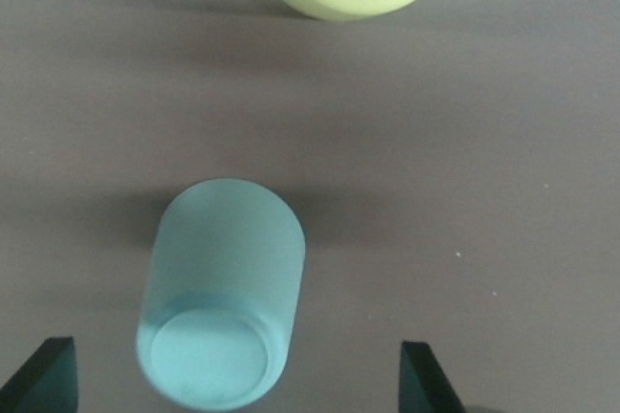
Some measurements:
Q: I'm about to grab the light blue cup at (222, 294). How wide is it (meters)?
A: 0.059 m.
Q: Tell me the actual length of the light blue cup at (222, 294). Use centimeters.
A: 10.3 cm.
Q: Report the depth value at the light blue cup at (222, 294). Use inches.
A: 7.7 in.
